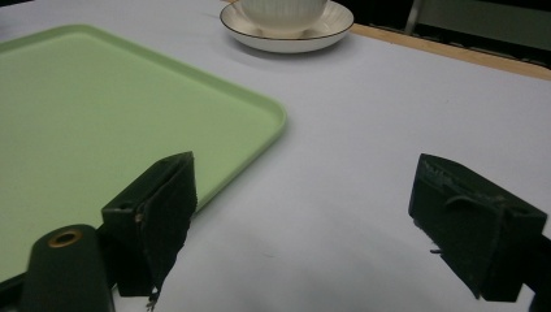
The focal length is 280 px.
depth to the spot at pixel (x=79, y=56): 0.355 meters
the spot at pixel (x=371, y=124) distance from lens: 0.261 meters
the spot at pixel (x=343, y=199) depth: 0.199 meters
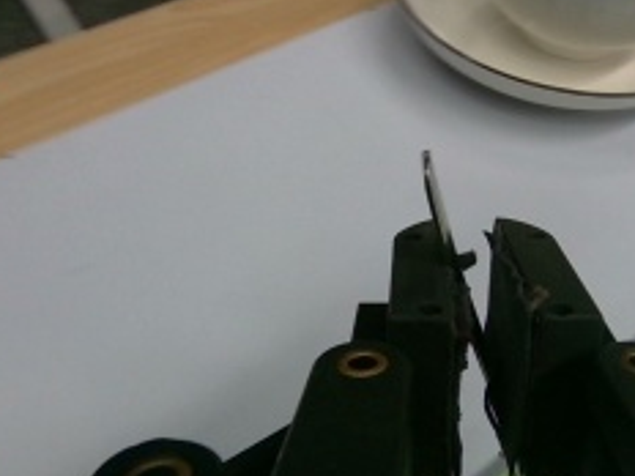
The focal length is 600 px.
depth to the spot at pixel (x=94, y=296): 0.240 meters
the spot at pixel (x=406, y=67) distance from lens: 0.310 meters
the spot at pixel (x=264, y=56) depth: 0.319 meters
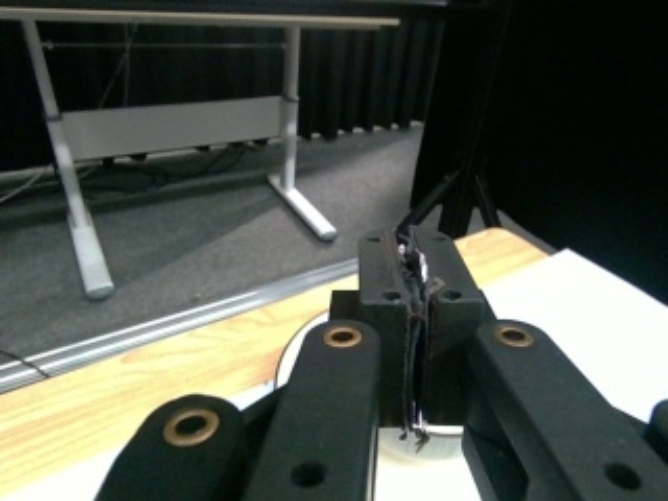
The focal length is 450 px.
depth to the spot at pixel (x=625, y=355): 0.393 meters
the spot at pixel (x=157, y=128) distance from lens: 1.546 meters
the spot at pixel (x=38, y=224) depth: 1.586 meters
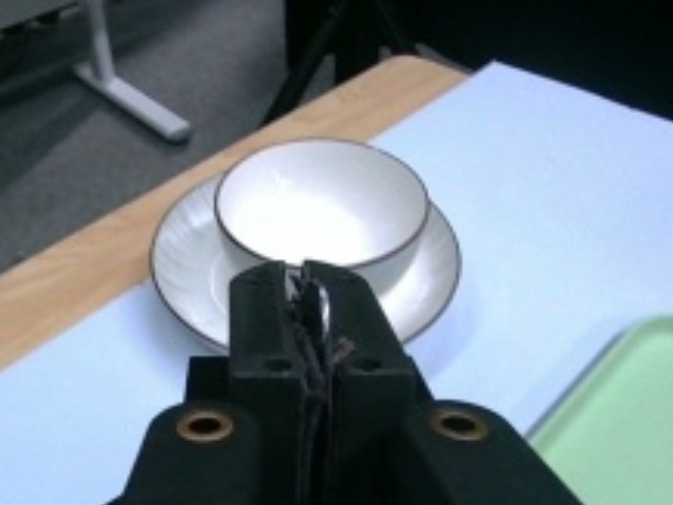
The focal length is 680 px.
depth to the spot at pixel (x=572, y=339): 0.404 meters
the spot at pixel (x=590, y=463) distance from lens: 0.341 meters
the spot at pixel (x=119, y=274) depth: 0.449 meters
